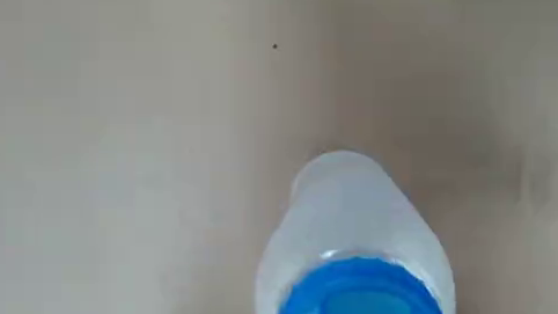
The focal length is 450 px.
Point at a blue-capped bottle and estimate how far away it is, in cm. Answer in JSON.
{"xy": [355, 289], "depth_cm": 13.1}
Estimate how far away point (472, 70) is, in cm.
36.5
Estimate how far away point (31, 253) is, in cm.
38.9
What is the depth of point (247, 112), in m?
0.37
